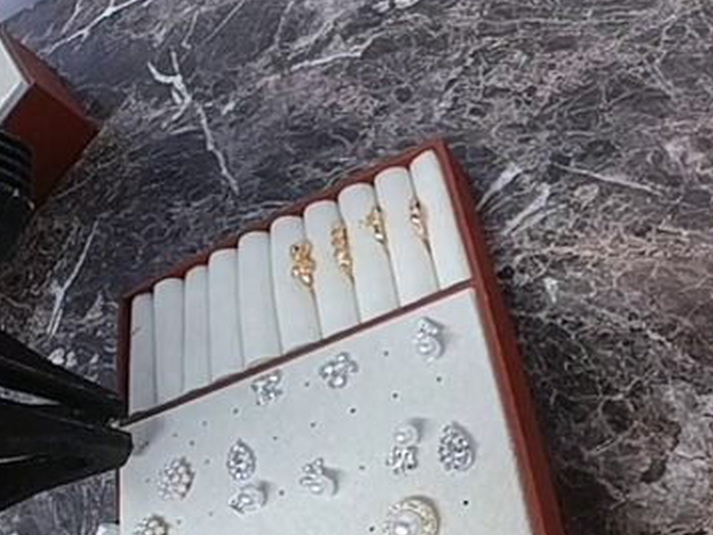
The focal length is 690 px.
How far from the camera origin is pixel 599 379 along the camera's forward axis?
0.195 metres

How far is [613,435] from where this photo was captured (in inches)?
7.29

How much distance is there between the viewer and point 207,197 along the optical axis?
0.328 metres

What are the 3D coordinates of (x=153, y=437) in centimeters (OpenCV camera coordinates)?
(-7.5, 6.2, 24.1)

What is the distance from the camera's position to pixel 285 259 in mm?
248

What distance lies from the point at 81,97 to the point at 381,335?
0.357m

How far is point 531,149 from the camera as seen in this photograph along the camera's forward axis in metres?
0.245

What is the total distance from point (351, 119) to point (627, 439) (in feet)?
0.600

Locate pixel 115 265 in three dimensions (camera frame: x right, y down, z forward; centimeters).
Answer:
(-12.5, -0.2, 34.2)

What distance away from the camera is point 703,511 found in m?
0.162

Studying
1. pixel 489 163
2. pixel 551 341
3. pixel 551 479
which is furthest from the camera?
pixel 489 163

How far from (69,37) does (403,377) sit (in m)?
0.486

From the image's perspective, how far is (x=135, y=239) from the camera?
34.3cm

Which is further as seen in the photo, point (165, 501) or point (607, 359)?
point (165, 501)

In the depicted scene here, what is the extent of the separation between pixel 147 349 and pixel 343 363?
96 millimetres

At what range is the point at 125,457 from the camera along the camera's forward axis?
225 millimetres

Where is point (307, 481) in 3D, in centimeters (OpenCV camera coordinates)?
(-1.5, 6.4, 19.9)

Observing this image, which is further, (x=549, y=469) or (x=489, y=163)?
(x=489, y=163)

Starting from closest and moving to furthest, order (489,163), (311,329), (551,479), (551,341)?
(551,479), (551,341), (311,329), (489,163)

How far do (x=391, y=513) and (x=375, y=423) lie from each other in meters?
0.028

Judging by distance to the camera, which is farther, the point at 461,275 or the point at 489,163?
the point at 489,163

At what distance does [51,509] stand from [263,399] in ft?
0.489

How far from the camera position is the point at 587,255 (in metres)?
0.215
